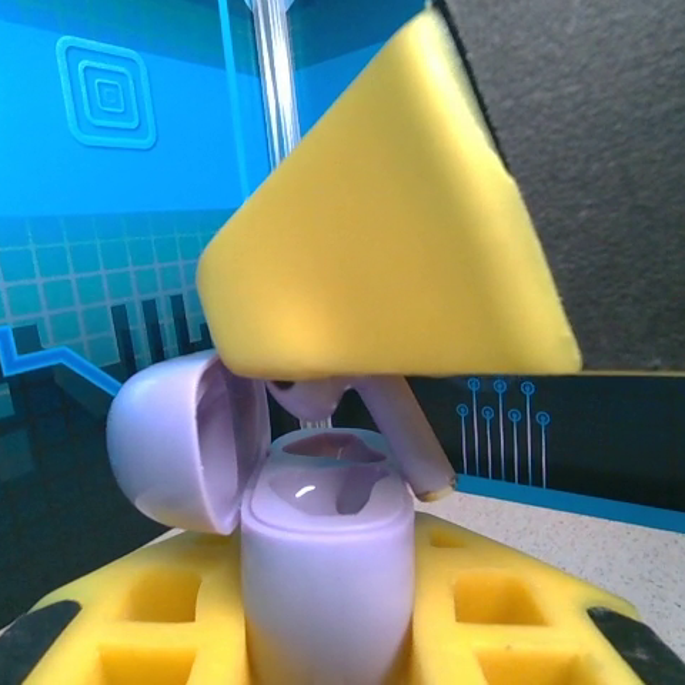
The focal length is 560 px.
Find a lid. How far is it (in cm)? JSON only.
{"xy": [189, 421], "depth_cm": 6.3}
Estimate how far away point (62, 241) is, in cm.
59.8
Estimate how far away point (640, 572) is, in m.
0.528
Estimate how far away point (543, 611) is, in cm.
6.0
